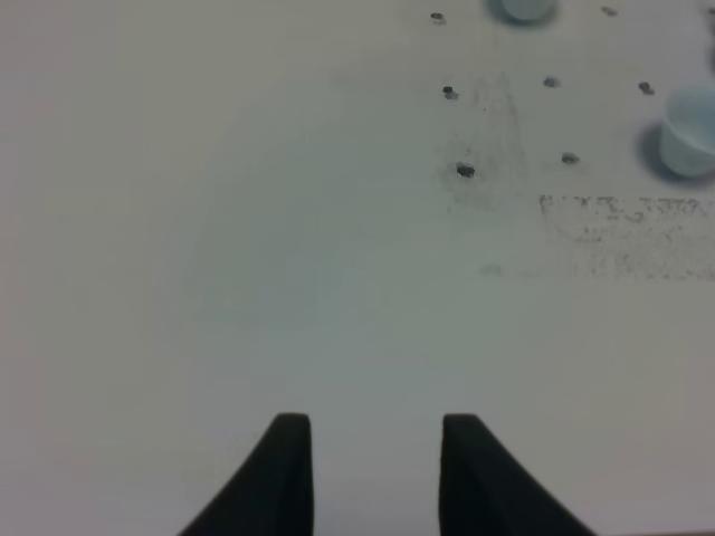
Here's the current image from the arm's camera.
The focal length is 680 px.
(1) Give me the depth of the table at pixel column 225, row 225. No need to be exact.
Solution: roughly 40 cm
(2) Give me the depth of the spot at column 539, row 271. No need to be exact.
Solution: roughly 39 cm
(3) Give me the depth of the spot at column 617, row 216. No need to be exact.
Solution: roughly 41 cm
